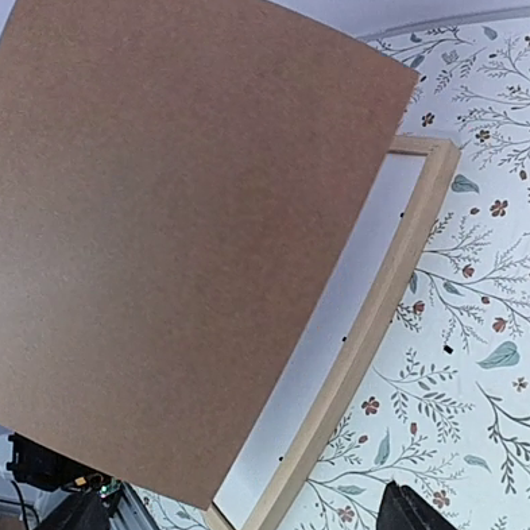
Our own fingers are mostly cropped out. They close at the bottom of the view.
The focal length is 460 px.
To line the hand up with the brown backing board at (x=178, y=140), how far left or right, and how far up or down? Answer in a sentence. -> Go 38 mm left and 44 mm up.
Distance from the jaw tips to the brown backing board at (x=178, y=140) along the approach axis? Tell me briefly. -> Estimated 256 mm.
